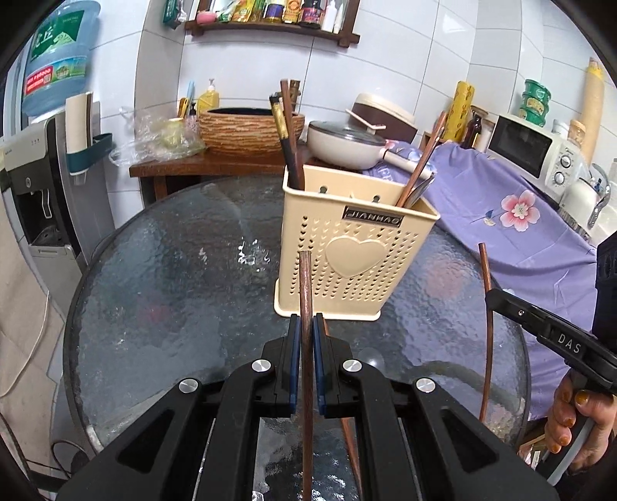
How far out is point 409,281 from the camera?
1.190 ft

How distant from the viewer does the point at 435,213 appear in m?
0.196

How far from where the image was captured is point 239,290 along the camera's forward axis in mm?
292

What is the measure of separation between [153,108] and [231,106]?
0.381m

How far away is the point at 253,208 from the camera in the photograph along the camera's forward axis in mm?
459

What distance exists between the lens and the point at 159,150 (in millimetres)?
615

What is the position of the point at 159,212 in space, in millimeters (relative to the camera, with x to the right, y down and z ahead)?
(-293, -92, 396)

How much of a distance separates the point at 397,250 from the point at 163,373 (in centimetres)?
26.2

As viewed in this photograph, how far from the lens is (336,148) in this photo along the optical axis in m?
0.689

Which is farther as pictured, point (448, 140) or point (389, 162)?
point (448, 140)

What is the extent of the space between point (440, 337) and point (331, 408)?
0.285 m

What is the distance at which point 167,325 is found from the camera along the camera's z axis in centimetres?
22.9

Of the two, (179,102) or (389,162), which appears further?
(179,102)

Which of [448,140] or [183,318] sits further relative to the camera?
[448,140]

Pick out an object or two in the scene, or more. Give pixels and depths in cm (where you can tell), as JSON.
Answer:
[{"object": "wooden side table", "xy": [201, 168], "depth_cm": 62.8}, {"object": "white pan", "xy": [347, 145], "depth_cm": 66.9}, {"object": "water dispenser", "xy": [35, 185]}, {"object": "clear spoon", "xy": [370, 355]}, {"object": "round glass table", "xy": [174, 289]}, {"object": "cream utensil holder", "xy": [355, 266], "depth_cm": 22.3}]

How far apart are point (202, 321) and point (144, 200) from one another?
74.3 cm

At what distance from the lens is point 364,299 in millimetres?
261

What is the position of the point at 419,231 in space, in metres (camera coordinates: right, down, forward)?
(0.102, -0.026, 0.198)
